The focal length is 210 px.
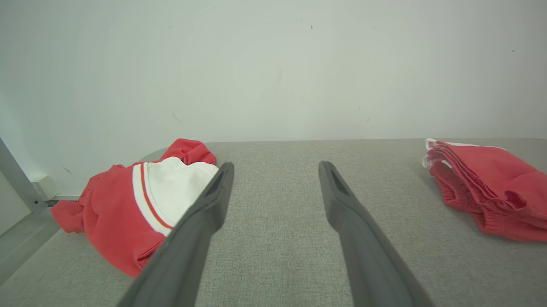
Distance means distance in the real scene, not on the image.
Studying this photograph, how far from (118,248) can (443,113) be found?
0.82m

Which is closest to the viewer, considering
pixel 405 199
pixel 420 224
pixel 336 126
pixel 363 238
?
pixel 363 238

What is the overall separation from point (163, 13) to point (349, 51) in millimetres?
489

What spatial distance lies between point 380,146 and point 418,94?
0.30m

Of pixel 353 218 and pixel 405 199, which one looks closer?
pixel 353 218

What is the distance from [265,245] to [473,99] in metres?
0.76

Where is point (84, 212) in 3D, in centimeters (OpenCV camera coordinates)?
(-21.8, 5.8, 22.8)

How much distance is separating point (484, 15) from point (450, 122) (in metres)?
0.29

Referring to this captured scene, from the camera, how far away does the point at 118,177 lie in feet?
0.86

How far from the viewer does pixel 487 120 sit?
2.035 ft

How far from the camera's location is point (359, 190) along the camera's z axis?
297mm

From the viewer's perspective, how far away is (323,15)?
507 mm

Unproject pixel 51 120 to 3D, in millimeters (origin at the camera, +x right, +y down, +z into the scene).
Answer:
(-722, -135, 627)

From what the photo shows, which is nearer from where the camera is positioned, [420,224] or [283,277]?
[283,277]

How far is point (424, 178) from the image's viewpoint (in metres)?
0.32

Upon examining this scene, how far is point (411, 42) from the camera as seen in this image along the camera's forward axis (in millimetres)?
530

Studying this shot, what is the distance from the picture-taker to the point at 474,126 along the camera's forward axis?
631 millimetres

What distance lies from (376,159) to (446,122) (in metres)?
0.44

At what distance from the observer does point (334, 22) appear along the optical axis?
0.51 meters

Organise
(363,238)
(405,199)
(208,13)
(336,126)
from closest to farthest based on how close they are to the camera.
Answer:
(363,238), (405,199), (208,13), (336,126)

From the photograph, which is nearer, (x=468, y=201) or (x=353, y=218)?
(x=353, y=218)

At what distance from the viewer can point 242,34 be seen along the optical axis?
527mm

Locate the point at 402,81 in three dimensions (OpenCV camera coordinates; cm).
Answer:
(35.8, -23.0, 57.4)
